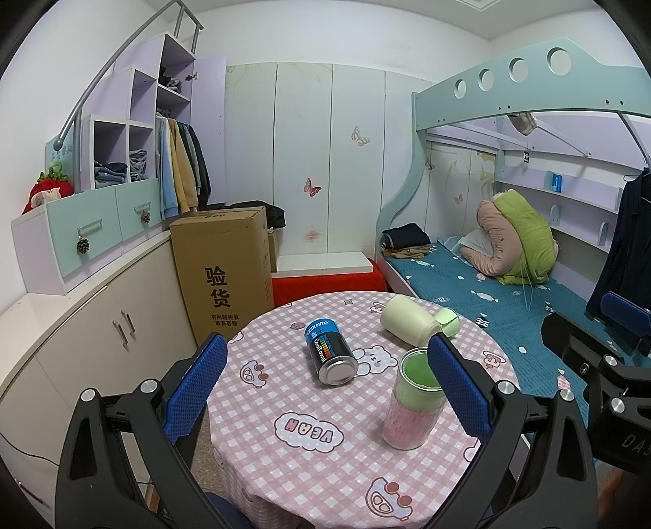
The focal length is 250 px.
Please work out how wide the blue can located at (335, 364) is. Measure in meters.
approx. 0.060 meters
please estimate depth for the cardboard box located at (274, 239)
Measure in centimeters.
approx. 153.3 centimeters
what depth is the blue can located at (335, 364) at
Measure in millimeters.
approx. 351 millimeters
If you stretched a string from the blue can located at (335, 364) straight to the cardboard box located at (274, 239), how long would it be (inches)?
approx. 49.8 inches
